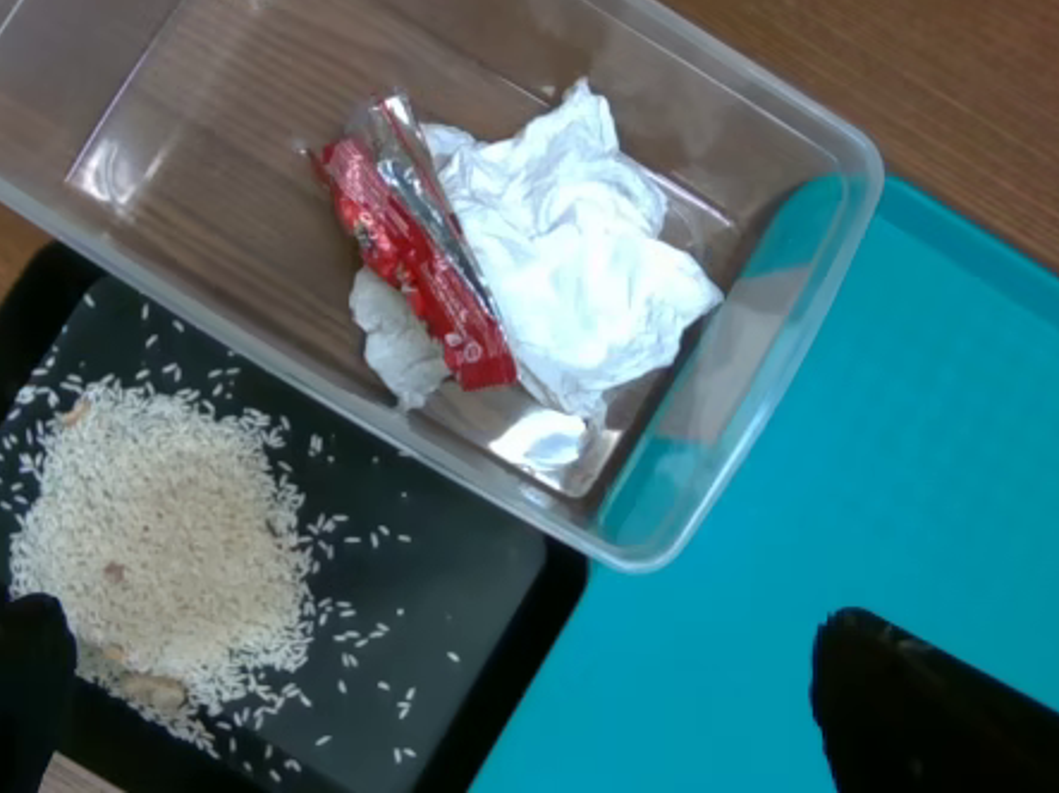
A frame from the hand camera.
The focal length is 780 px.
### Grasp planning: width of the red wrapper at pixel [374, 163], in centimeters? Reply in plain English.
Side to side, the width of the red wrapper at pixel [374, 163] is about 4.0 cm.

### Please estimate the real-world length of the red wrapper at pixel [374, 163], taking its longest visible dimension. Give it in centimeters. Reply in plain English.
Physically, the red wrapper at pixel [374, 163] is about 12.4 cm in length.

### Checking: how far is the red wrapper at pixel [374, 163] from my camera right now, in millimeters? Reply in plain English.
The distance from the camera to the red wrapper at pixel [374, 163] is 323 mm.

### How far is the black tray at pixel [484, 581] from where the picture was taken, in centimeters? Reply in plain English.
Looking through the camera, the black tray at pixel [484, 581] is about 36.3 cm away.

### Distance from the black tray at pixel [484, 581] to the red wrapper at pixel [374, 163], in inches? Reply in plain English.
The vector from the red wrapper at pixel [374, 163] to the black tray at pixel [484, 581] has a length of 7.7 in.

